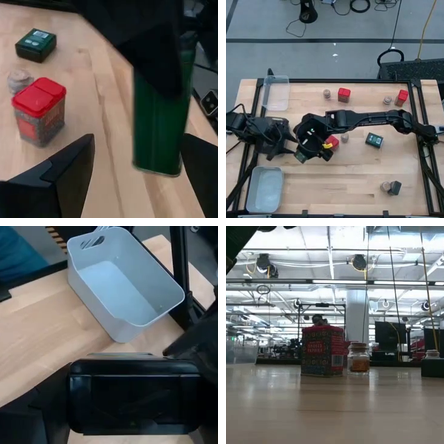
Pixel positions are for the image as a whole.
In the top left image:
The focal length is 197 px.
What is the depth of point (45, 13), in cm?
58.0
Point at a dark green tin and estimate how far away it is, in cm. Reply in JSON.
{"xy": [160, 112], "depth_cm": 10.7}
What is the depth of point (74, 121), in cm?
34.3
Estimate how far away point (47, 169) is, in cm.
6.5
